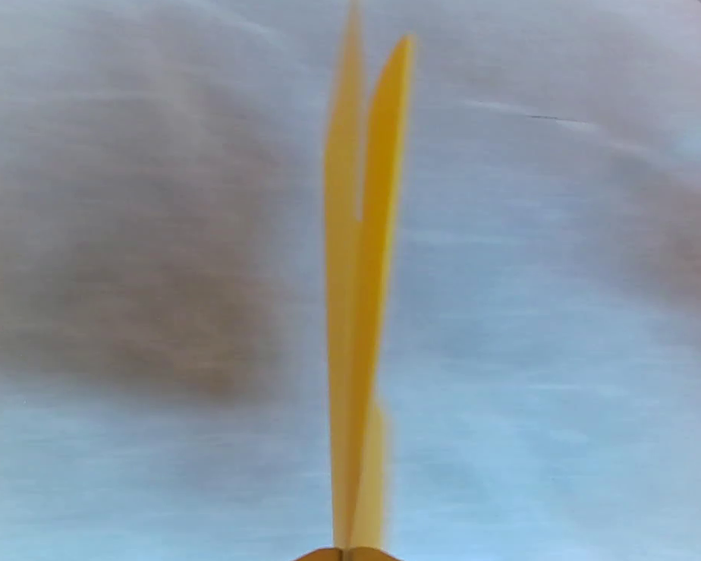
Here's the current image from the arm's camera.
Euclidean the spot at (x=202, y=371)–the spot at (x=382, y=10) (centimeters) = 19.0
deeper of the spot at (x=442, y=528) and the spot at (x=485, y=146) = spot at (x=485, y=146)
deeper object, the spot at (x=202, y=371) vs the spot at (x=382, y=10) = spot at (x=382, y=10)
camera range to the spot at (x=670, y=266) (centimeters) = 24.8
real distance the spot at (x=59, y=212) to the spot at (x=222, y=313) (centimeters) = 7.9
the spot at (x=59, y=212) depth estimate (centimeters) = 17.7
depth of the spot at (x=222, y=313) (centimeters) = 18.7
